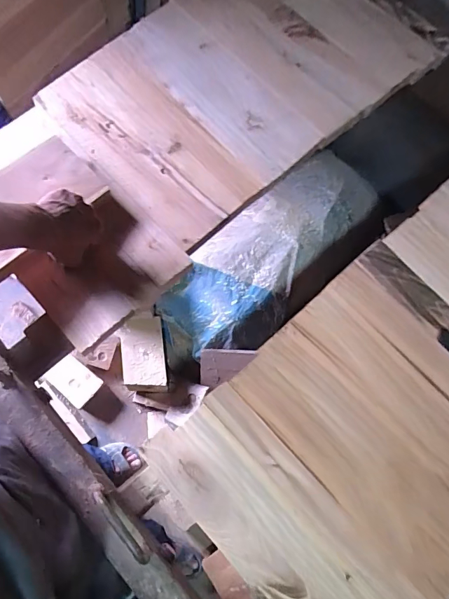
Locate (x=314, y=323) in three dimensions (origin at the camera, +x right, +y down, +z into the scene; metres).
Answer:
(0.137, 0.048, 0.678)

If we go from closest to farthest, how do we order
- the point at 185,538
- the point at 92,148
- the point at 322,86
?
the point at 92,148 < the point at 322,86 < the point at 185,538

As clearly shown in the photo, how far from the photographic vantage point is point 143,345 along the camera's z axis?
3.888 feet

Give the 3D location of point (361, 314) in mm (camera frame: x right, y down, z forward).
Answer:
(215, 35, 696)

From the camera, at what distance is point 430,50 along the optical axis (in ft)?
2.99

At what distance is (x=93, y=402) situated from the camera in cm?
126.1

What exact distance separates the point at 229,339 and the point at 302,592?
73.2cm

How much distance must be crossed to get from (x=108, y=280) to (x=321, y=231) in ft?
2.37

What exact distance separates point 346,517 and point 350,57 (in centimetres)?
84.1

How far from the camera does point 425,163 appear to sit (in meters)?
1.23

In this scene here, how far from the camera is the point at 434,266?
0.75 metres

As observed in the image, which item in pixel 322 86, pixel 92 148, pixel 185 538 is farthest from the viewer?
pixel 185 538

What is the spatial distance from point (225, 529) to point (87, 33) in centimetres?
145.5

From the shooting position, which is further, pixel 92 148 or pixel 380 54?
pixel 380 54

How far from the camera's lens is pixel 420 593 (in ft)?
1.80

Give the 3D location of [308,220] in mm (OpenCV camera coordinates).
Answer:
(215, -202, 1189)

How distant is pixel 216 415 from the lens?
603 millimetres

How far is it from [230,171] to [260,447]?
483 mm

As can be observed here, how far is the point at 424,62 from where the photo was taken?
90.0 centimetres

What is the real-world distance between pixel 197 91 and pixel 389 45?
0.38 metres

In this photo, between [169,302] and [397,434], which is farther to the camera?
[169,302]

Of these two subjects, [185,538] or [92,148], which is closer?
[92,148]

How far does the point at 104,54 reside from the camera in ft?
2.79
